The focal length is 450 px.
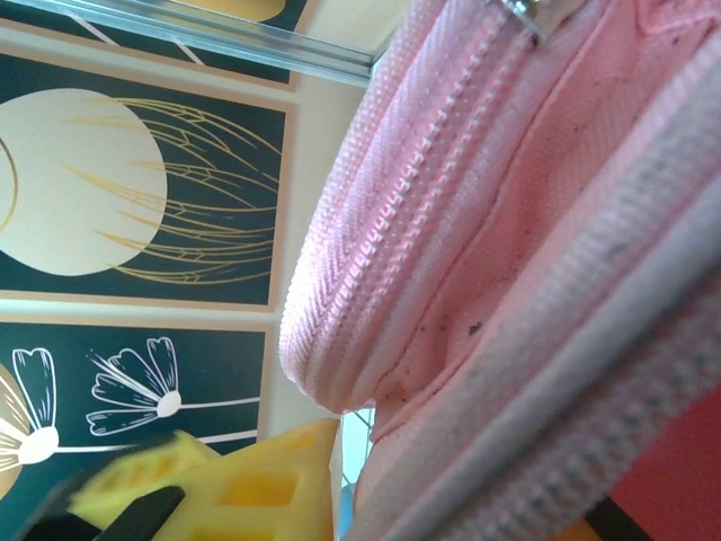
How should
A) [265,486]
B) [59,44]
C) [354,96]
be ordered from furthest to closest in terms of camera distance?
[354,96], [59,44], [265,486]

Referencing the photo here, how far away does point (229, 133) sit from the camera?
0.669 metres

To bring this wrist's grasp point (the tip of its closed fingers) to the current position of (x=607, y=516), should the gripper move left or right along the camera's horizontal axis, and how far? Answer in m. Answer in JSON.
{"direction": "right", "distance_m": 0.029}

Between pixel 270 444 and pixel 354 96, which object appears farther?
pixel 354 96

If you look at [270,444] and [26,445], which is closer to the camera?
[270,444]

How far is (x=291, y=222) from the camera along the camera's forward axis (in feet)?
2.311

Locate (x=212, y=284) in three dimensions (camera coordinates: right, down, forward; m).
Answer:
(-0.223, 0.014, 0.671)

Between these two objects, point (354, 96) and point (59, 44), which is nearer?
point (59, 44)

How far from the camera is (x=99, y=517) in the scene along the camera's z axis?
0.145m

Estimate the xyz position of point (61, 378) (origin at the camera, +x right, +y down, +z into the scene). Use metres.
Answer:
(-0.413, 0.142, 0.610)

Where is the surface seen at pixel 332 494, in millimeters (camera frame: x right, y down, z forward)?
(-5, 38, 77)

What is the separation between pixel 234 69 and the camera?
2.185ft

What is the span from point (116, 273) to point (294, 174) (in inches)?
11.75

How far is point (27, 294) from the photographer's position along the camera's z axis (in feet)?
1.943

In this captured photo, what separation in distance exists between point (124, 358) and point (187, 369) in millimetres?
88

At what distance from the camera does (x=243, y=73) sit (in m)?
0.671

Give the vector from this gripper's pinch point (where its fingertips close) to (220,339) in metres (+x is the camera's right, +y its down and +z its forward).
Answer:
(-0.216, 0.064, 0.585)

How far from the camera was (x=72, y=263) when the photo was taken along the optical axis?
60.8 cm

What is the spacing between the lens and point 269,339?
2.299 feet

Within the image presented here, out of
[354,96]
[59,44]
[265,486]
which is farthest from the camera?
[354,96]

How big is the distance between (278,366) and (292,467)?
657mm

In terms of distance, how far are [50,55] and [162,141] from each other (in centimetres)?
16.9

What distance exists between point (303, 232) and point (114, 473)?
570 millimetres

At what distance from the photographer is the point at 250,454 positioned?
7.4 cm

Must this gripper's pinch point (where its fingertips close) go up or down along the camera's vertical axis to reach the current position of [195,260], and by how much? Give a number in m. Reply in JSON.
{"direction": "up", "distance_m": 0.056}

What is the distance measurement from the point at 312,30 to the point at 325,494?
70.0 centimetres

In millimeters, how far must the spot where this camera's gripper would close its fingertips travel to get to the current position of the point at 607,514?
47
